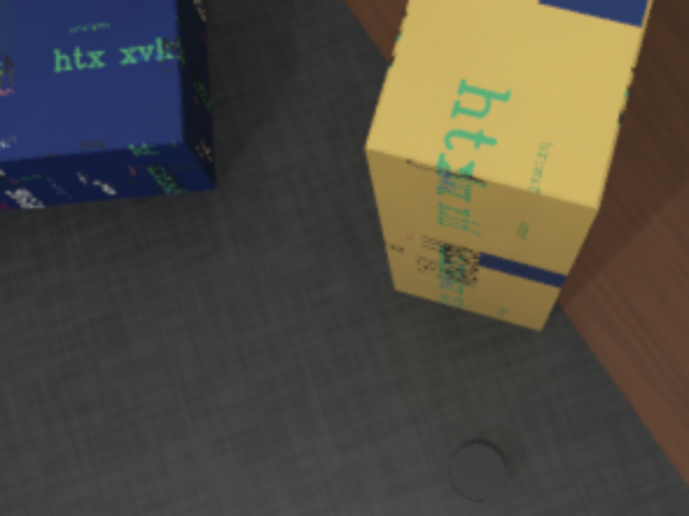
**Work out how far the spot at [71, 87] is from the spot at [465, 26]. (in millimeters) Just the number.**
180

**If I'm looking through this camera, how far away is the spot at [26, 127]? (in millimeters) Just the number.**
450

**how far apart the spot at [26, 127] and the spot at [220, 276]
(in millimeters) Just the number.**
94

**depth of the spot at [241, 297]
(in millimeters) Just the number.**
503

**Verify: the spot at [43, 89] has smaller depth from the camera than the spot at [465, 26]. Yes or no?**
no

